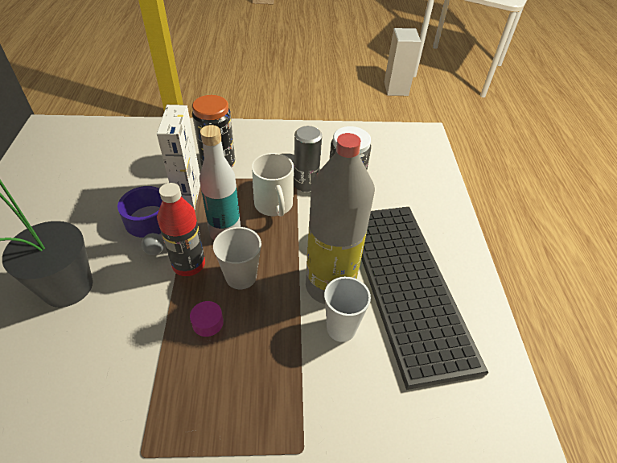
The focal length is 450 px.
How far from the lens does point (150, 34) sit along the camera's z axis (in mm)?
1763

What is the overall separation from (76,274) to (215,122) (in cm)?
37.7

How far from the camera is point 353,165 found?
0.576 meters

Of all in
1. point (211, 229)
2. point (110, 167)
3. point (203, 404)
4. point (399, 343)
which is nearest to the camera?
point (203, 404)

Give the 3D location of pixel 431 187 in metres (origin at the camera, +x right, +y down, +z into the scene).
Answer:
(0.265, -0.096, 0.976)

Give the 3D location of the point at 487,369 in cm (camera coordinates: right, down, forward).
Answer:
(27.8, 21.3, 70.3)

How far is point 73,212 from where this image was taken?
2.909 ft

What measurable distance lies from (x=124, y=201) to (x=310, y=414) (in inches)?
20.25

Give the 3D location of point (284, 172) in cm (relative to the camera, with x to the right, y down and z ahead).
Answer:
(-4.8, -11.8, 90.4)

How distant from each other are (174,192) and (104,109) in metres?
1.751

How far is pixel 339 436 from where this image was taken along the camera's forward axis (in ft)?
2.059

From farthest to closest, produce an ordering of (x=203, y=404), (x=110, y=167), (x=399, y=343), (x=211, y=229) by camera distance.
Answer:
(x=110, y=167) → (x=211, y=229) → (x=399, y=343) → (x=203, y=404)

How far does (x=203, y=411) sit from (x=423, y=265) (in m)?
0.442

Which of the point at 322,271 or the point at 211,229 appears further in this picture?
the point at 211,229

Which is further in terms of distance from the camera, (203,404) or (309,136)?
(309,136)

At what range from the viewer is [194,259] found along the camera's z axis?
2.526 feet

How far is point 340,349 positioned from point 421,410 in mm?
146

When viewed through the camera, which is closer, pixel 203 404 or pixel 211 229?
pixel 203 404

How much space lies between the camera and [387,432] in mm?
634

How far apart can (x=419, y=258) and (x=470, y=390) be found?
0.242 metres

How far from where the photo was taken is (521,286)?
1.559 m

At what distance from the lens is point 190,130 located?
84.6cm

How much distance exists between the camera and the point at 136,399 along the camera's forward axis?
0.650m
